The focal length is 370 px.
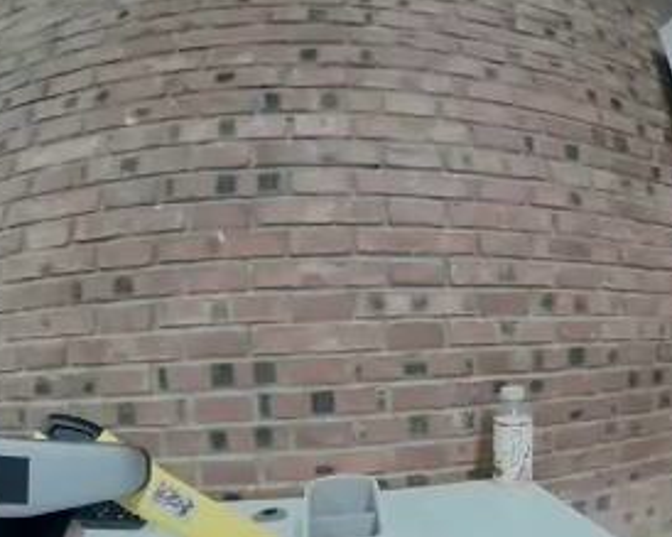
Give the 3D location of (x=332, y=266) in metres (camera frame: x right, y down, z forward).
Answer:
(-0.007, -0.005, 0.678)

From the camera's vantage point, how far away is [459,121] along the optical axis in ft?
2.453

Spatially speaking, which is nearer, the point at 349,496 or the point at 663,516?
the point at 349,496

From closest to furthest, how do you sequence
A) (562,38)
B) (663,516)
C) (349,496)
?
(349,496) → (663,516) → (562,38)

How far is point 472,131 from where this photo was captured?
2.441ft

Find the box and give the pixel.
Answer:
[342, 511]

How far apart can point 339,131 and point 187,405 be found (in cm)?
58.1

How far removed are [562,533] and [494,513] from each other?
11.2 cm

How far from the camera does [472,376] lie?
0.641 m

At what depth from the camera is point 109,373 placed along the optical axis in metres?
0.632

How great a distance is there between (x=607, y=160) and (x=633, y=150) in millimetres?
108

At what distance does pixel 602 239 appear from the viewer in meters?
0.708

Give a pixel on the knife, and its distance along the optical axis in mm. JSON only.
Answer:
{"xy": [190, 518], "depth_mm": 162}

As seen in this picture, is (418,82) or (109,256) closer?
(109,256)

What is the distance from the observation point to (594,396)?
63.7 cm

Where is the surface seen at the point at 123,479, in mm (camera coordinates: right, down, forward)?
(-103, 91, 146)

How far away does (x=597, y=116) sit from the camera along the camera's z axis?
2.538 ft

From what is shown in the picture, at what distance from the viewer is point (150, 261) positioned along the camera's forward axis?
675mm

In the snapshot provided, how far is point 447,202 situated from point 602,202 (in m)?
0.378
